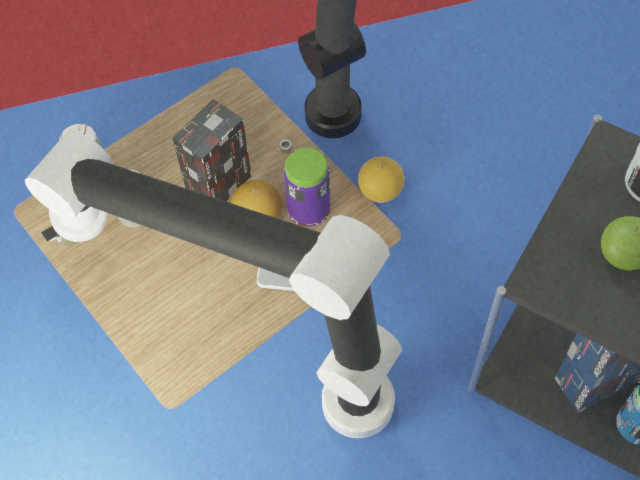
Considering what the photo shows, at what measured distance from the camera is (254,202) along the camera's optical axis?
1595 millimetres

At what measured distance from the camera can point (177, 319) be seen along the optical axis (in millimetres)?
1582

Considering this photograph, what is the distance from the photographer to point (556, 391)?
150.1 cm

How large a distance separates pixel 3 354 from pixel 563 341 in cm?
83.5

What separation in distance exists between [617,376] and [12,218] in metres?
0.962

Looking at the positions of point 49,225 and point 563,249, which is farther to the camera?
point 49,225

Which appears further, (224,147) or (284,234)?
(224,147)

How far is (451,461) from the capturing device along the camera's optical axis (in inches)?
57.84

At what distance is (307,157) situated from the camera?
1.559m

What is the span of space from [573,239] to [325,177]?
0.436 metres

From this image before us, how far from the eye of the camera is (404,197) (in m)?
1.678

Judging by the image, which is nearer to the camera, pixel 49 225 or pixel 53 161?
pixel 53 161

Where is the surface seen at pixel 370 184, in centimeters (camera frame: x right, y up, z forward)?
(7.9, 8.7, 162.5)

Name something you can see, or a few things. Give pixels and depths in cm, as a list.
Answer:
- box (213, 152): 154.5 cm

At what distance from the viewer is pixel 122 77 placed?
2.733 m

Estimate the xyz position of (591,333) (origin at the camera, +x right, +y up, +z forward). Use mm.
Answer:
(313, -108, 1199)

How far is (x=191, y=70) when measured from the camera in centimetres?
181.0

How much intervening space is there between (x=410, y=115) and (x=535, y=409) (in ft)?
1.797
